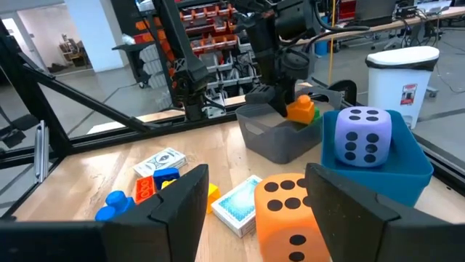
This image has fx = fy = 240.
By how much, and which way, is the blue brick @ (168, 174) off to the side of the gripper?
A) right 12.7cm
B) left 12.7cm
B

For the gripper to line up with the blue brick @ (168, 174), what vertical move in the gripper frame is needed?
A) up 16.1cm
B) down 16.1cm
B

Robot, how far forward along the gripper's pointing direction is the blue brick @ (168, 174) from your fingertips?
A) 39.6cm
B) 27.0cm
B

